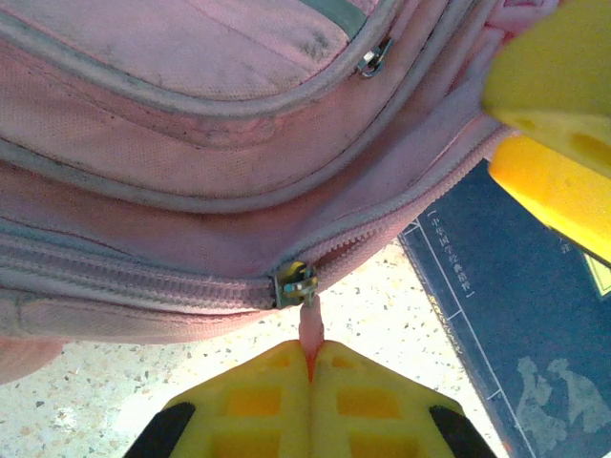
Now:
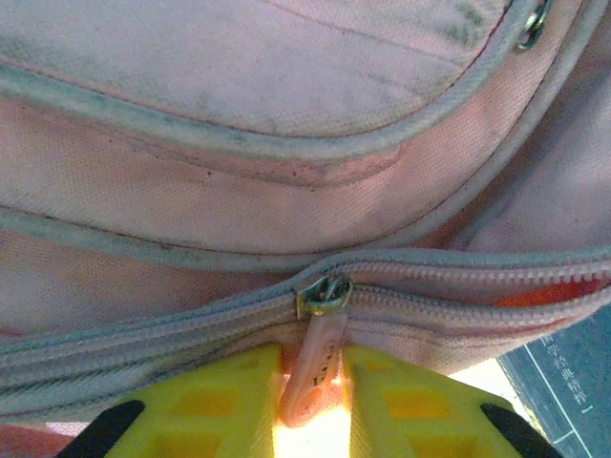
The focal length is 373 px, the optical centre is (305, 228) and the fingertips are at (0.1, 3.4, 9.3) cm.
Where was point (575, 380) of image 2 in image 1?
[462, 272]
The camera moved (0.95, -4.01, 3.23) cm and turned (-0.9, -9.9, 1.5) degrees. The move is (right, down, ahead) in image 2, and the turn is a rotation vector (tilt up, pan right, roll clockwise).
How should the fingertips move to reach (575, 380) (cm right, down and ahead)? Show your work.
In image 1: (462, 272)
Lens distortion: small
With the camera's turn undone = (462, 272) rotated by (0.9, 9.9, -1.5) degrees = (546, 265)
Disparity in y = 265 − 380 = -115 px
Pixels from centre = 265 − 228 = 37 px
Depth = (focal length × move down − pixels from centre × move ahead) ÷ disparity = (373 × (-4.01) − 37 × 3.23) ÷ (-115) = (-1495.73 − 119.51) ÷ (-115) = -1615.24 ÷ (-115) = 14.0 cm
Right of the camera = (x − centre x) × depth ÷ focal length = (575 − 305) × 14.0 ÷ 373 = 10.1 cm
Down from the camera = (y − centre y) × depth ÷ focal length = (380 − 228) × 14.0 ÷ 373 = 5.7 cm
Offset = (right, down, depth) − fingertips = (10.1, 5.7, 14.0) − (0.1, 3.4, 9.3) = (10.0, 2.3, 4.7) cm
Between the fingers? no
